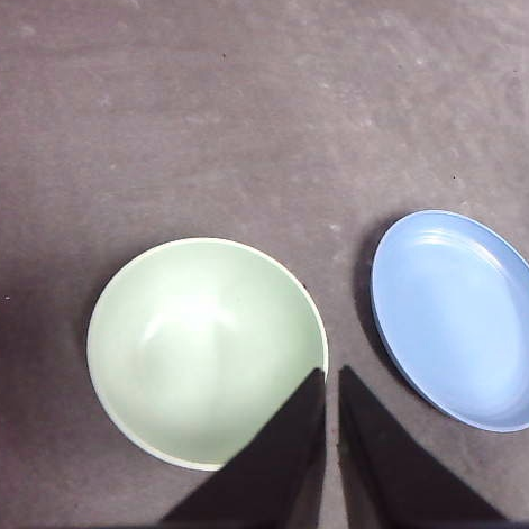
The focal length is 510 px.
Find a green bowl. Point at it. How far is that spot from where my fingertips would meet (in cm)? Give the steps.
Where the fingertips would meet: pixel (337, 382), depth ≈ 12.3 cm
Green bowl: pixel (206, 333), depth ≈ 34.3 cm
Forward = object depth − fingertip depth = 34.3 − 12.3 = 22.0 cm
Right of the fingertips ≈ -8.6 cm
Down from the fingertips ≈ 1.9 cm
Distance = √(forward² + right² + down²) = √(22.0² + (-8.6)² + 1.9²) = 23.7 cm
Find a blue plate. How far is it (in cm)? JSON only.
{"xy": [467, 324], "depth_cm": 45.5}
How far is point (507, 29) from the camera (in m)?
0.793
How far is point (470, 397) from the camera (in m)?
0.415
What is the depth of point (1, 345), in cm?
29.1
